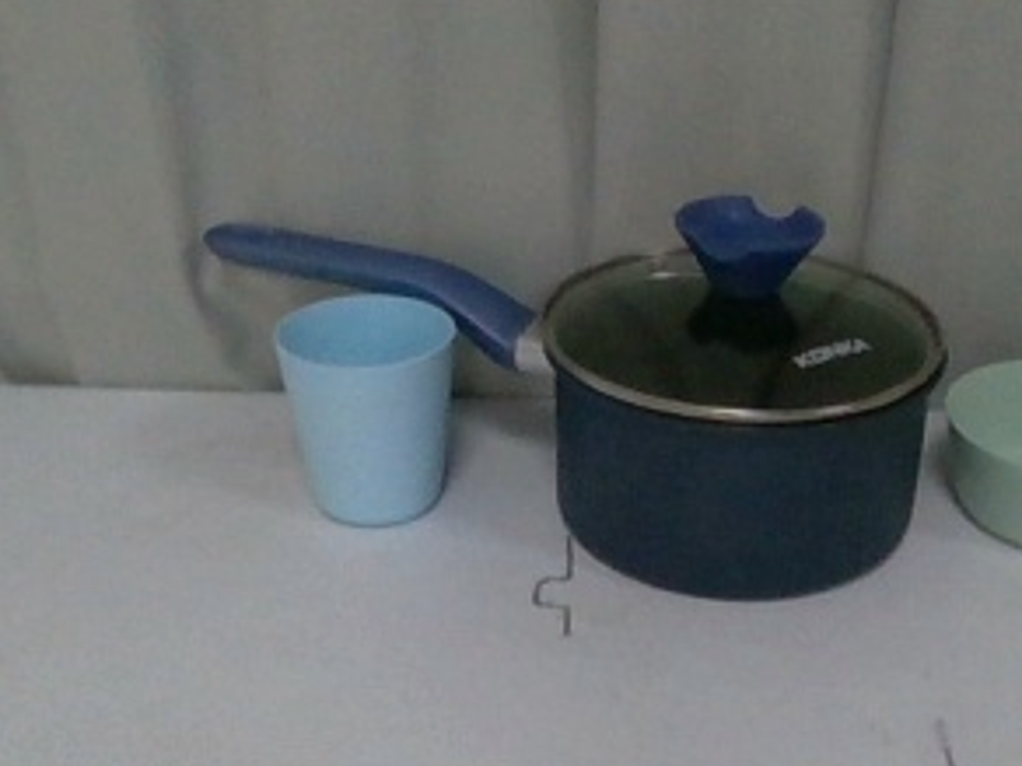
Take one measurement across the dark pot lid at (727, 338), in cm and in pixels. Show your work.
Physical size ≈ 16.5 cm
Edges: (543, 329), (942, 349)
Size in the image = √((942 − 543)² + (349 − 329)²) = 400 px
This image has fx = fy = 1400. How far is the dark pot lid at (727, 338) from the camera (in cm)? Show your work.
Distance from the camera = focal length × physical size ÷ size in the image = 1400 × 16.5 ÷ 400 = 57.8 cm
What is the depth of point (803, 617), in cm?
57.5
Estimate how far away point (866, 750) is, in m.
0.506
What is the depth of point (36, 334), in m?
0.716
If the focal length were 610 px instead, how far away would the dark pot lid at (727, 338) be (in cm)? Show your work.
Distance from the camera = focal length × physical size ÷ size in the image = 610 × 16.5 ÷ 400 = 25.2 cm
